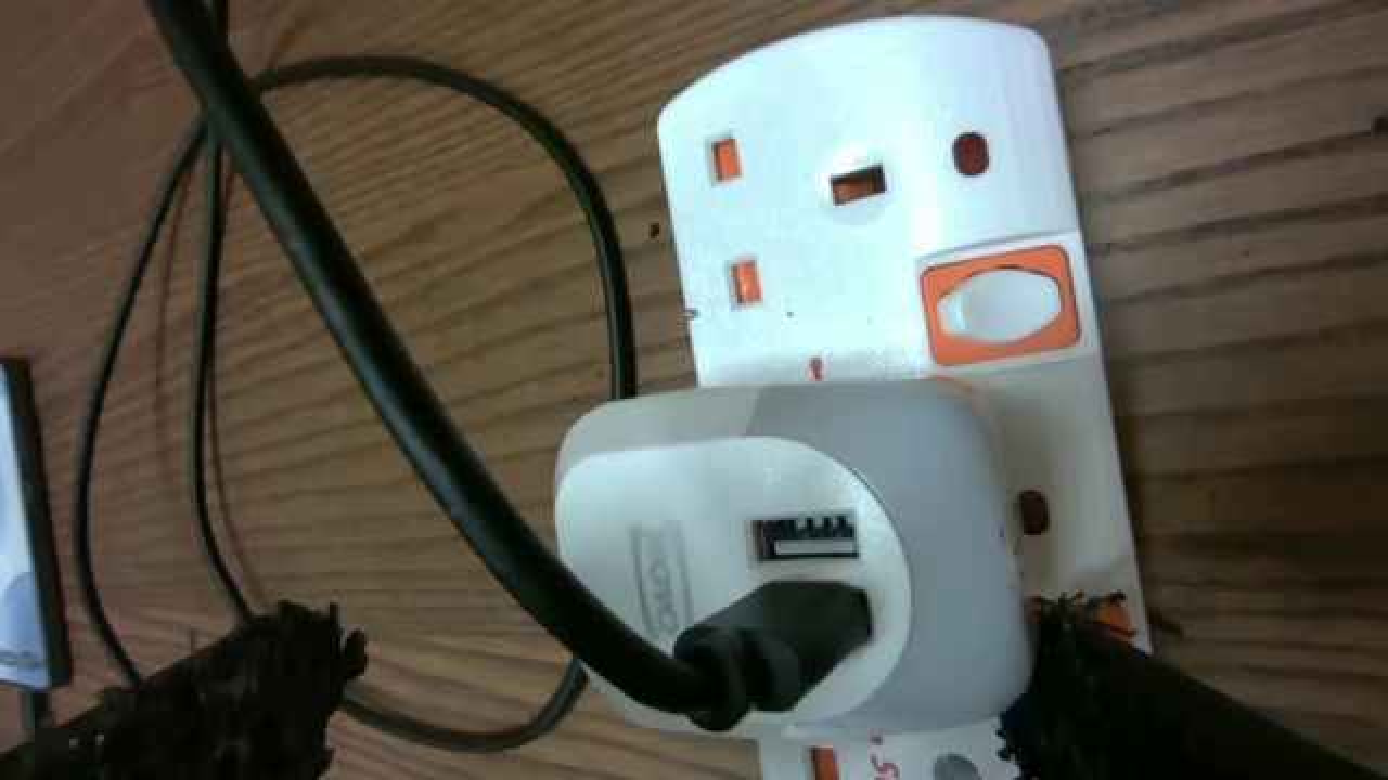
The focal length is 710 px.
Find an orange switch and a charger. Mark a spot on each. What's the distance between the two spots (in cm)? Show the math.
Orange switch: at (998, 304), depth ≈ 10.5 cm
Charger: at (365, 326), depth ≈ 5.7 cm
Offset in the image plane ≈ 7.3 cm
Depth offset = 10.5 - 5.7 = 4.8 cm
Total distance = √(offset in the image plane² + depth offset²) = √(7.3² + 4.8²) = 8.7 cm
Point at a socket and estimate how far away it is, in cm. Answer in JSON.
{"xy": [870, 98], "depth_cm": 11.0}
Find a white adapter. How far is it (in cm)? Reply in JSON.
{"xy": [933, 521], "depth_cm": 8.0}
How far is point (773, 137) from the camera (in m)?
0.119
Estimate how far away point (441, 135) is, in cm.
19.2
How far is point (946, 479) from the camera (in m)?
0.081
